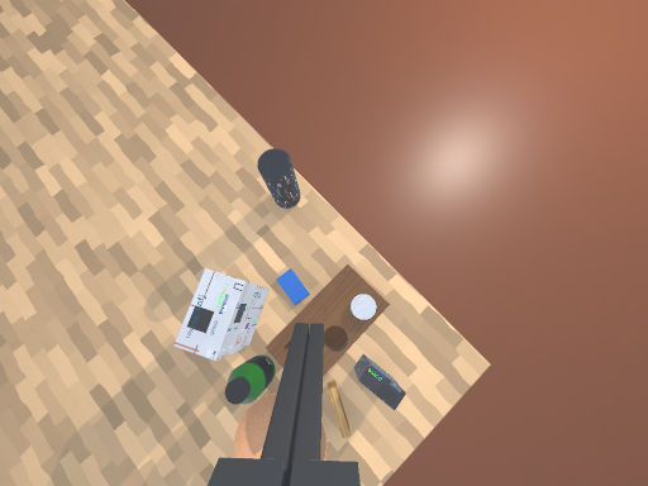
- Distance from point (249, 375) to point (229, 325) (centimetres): 8.2
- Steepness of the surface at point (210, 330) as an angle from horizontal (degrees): 0
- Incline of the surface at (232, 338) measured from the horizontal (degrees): 90
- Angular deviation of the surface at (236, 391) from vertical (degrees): 90
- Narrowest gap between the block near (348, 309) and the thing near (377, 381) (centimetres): 3.3
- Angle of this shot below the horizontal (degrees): 77
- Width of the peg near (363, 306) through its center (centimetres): 3.8
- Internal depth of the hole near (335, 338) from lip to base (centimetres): 3.6
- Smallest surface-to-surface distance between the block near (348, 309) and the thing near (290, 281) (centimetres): 1.5
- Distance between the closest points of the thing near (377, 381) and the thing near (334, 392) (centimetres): 3.8
